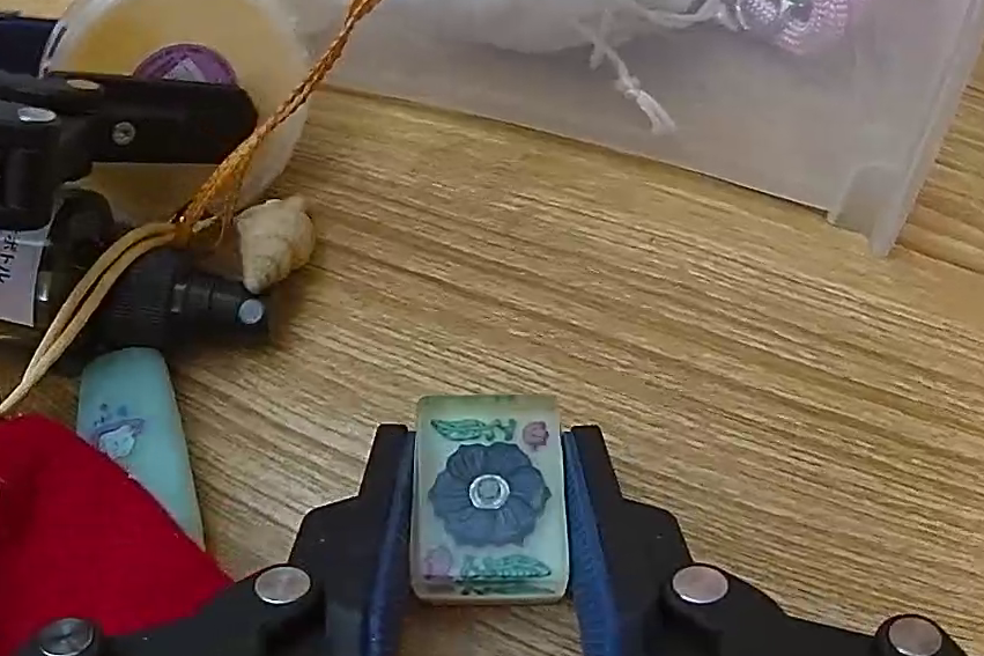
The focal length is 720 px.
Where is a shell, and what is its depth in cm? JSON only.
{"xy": [274, 238], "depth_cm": 15.7}
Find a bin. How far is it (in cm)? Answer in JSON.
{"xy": [931, 16], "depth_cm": 11.3}
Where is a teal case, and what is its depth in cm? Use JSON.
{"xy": [135, 421], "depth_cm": 12.6}
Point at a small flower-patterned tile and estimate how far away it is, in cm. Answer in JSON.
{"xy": [488, 499], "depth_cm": 11.3}
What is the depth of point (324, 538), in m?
0.089
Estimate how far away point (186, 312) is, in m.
0.139
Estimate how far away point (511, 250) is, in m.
0.167
